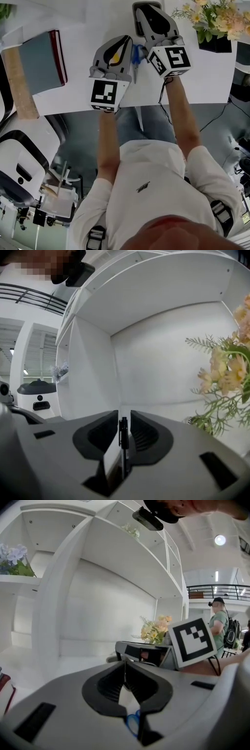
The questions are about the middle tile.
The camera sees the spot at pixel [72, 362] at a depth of 0.208 metres.
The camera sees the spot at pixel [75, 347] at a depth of 0.222 metres.
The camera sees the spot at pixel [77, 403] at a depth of 0.198 metres.
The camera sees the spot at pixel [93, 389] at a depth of 0.258 metres.
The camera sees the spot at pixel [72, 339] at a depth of 0.214 metres.
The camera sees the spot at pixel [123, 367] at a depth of 0.394 metres.
